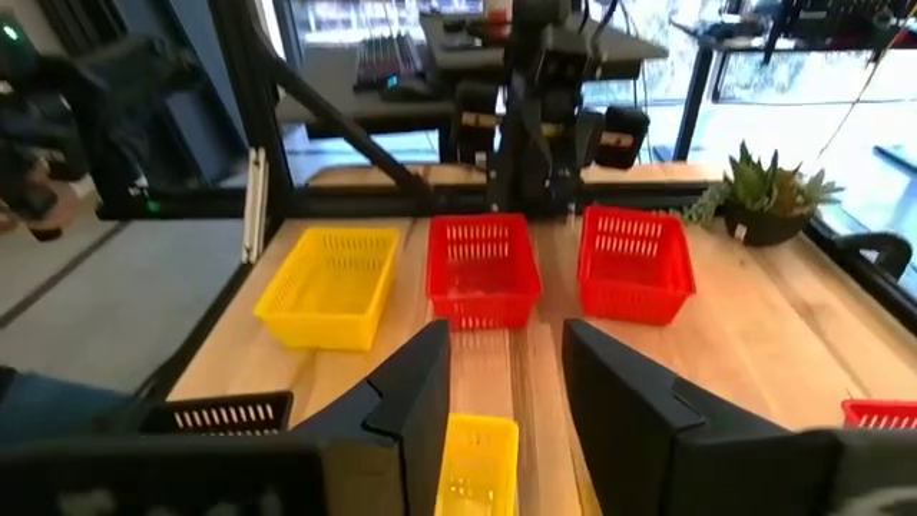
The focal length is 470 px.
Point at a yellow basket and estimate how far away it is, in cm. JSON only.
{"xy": [325, 267], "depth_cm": 55.0}
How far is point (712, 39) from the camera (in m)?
2.145
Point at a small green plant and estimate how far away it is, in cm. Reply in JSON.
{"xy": [768, 188], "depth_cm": 54.5}
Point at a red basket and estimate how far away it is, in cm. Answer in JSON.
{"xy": [482, 270], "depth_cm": 56.2}
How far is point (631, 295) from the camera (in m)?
0.459
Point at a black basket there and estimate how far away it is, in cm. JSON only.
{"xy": [250, 414], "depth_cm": 35.4}
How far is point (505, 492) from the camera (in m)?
0.302
